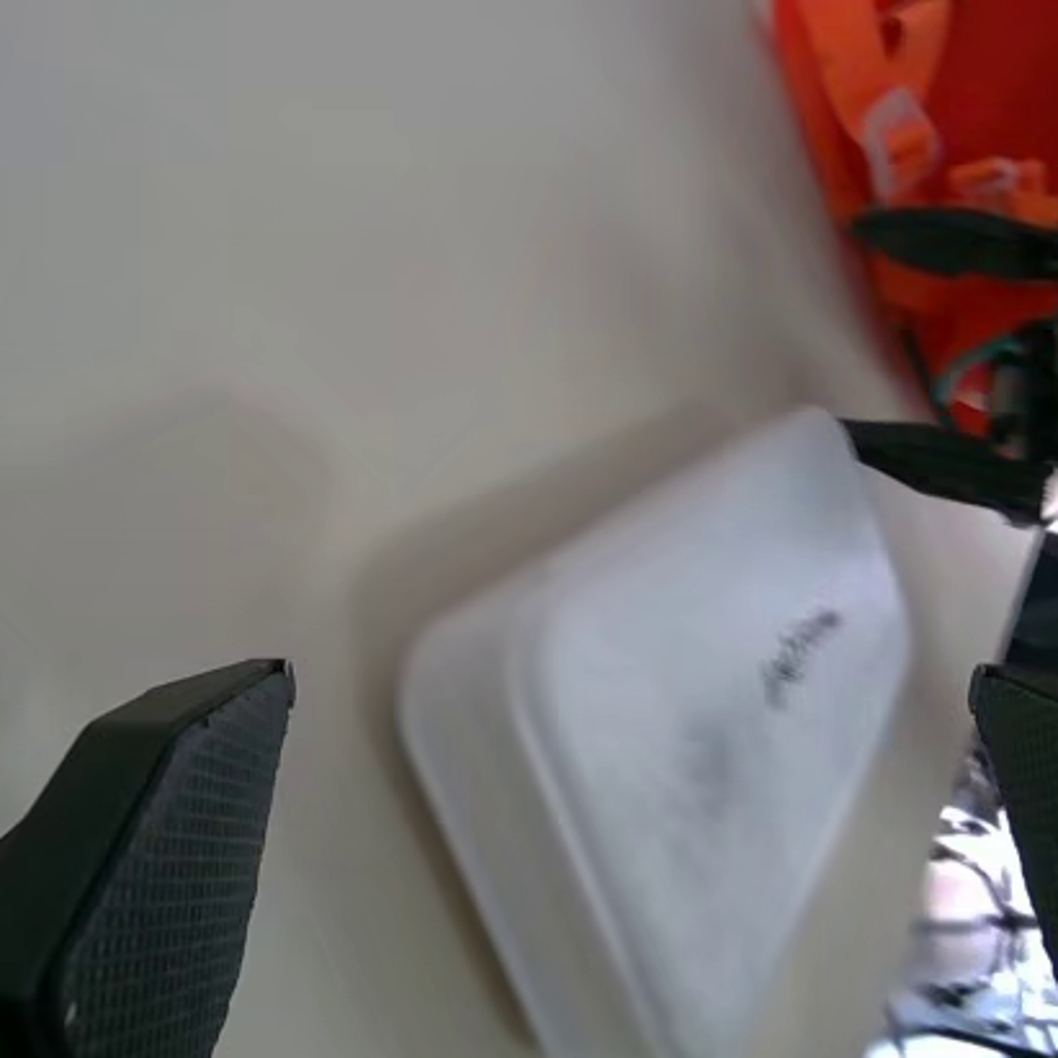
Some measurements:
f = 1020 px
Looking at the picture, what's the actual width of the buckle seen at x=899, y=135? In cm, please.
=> Maybe 2.7 centimeters.
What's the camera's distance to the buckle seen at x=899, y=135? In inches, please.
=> Its depth is about 15.4 inches.
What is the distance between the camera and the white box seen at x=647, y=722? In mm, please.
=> I'd estimate 184 millimeters.
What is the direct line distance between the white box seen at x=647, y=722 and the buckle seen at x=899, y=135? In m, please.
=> Close to 0.315 meters.
